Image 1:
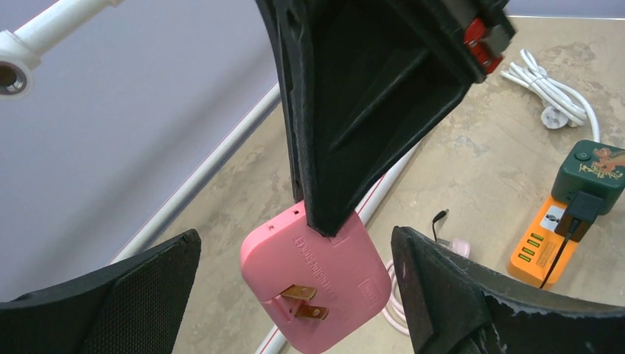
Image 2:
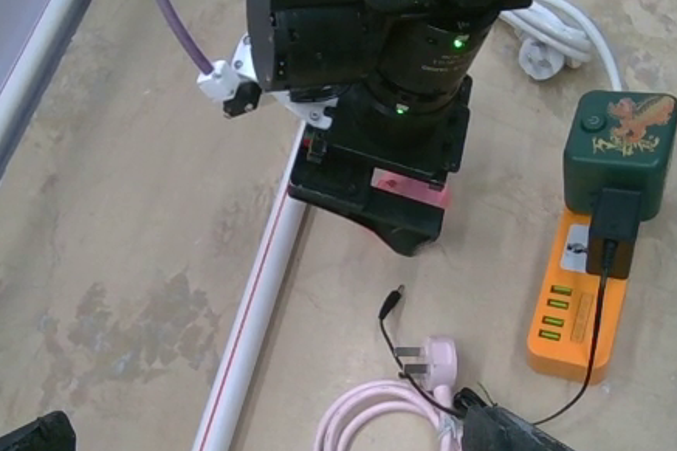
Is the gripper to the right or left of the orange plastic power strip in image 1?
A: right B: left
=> B
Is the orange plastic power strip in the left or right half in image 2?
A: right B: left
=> A
